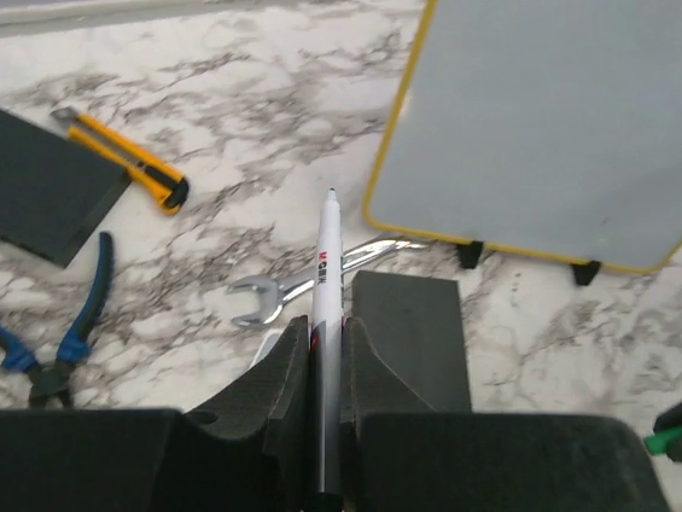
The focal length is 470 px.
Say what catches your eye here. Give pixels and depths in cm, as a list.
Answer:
- white marker pen [328, 257]: 16.5 cm

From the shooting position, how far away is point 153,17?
1.778 ft

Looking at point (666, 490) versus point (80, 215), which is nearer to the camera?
point (80, 215)

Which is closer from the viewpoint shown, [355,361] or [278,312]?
[355,361]

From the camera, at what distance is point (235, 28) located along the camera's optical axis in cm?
55.9

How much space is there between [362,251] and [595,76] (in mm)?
246

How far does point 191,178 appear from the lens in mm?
455

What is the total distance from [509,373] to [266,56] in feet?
1.429

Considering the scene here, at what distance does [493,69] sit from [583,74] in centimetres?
7.6

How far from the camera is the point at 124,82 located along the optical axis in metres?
0.485

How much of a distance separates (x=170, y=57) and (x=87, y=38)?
0.083 metres

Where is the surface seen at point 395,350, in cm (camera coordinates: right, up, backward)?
(4.7, -8.1, -40.2)

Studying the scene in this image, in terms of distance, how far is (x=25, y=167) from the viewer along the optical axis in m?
0.394

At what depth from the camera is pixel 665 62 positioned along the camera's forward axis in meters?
0.372

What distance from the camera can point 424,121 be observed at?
39.2cm

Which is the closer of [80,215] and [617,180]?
[80,215]

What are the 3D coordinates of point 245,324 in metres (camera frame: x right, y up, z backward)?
(-0.081, -0.058, -0.402)

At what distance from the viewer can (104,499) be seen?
3.1 cm
